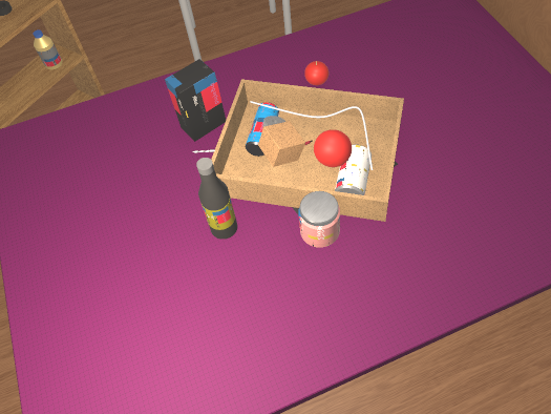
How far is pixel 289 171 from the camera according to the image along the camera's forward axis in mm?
1330

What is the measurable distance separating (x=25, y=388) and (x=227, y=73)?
35.01 inches

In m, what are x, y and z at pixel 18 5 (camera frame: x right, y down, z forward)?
(-0.874, -0.684, 1.958)

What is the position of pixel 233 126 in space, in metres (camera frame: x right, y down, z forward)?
(-0.101, -0.193, 1.373)

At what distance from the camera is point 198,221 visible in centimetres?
128.0

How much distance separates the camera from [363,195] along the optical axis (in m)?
1.189

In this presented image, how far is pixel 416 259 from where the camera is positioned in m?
1.182

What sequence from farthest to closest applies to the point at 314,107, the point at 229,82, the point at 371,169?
the point at 229,82, the point at 314,107, the point at 371,169

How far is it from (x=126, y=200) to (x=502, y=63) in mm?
1016

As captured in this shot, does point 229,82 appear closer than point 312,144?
No

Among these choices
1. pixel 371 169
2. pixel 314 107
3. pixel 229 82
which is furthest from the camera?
pixel 229 82

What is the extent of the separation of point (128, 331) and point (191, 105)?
51.7 centimetres

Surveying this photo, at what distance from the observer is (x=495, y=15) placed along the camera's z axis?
1556mm

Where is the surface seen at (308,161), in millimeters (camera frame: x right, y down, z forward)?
(77, -108, 1342)

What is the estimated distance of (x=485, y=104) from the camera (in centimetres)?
139.6

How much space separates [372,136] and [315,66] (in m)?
0.237

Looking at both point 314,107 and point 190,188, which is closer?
point 190,188

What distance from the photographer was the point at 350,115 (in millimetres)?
1409

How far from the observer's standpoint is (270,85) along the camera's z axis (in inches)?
54.73

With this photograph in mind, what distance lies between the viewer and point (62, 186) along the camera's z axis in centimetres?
136.7

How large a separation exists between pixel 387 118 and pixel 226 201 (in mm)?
489

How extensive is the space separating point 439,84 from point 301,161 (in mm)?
427

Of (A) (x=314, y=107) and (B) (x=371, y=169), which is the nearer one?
(B) (x=371, y=169)
